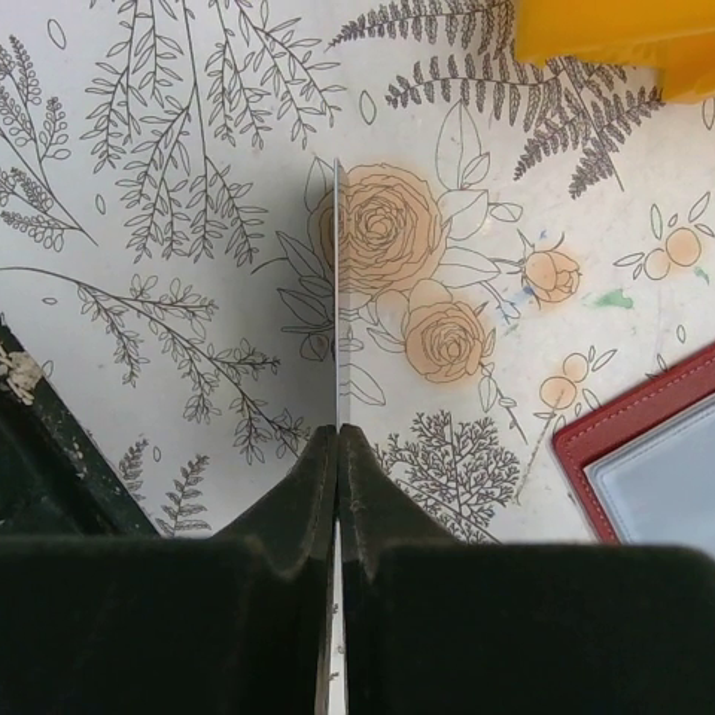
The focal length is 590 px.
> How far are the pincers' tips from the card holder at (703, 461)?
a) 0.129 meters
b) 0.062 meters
a) 0.129 meters
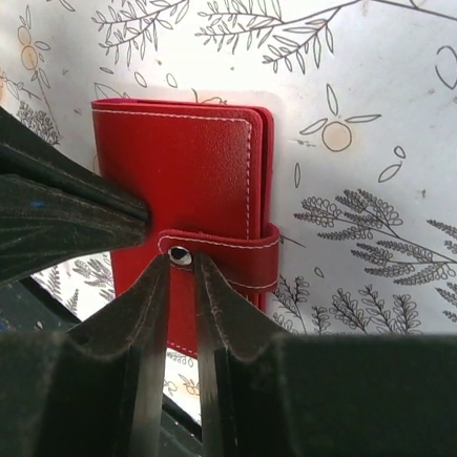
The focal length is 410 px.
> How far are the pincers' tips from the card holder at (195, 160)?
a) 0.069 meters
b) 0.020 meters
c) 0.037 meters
c) 0.037 meters
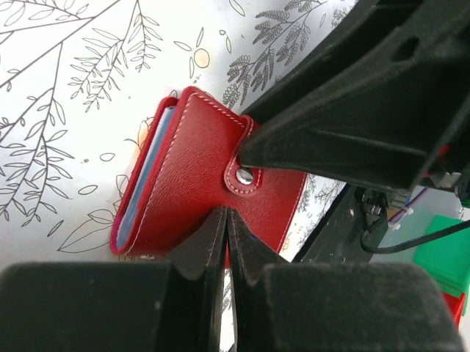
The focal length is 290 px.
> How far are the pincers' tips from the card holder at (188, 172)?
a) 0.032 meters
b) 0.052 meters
a) 0.032 meters
